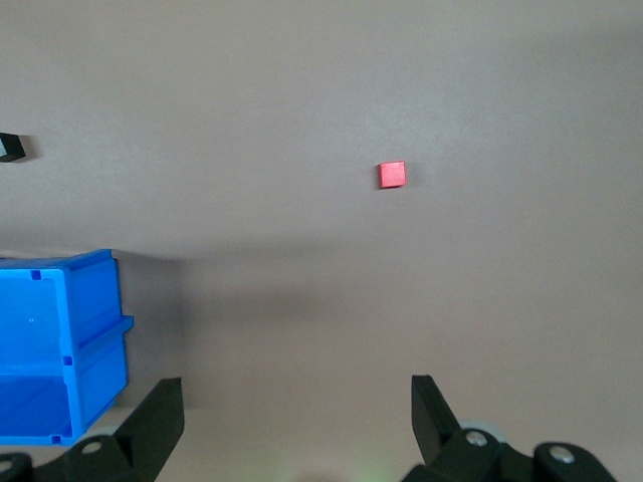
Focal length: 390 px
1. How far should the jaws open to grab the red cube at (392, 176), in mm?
41 mm wide.
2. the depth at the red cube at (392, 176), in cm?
The camera is 56.4 cm from the red cube at (392, 176).
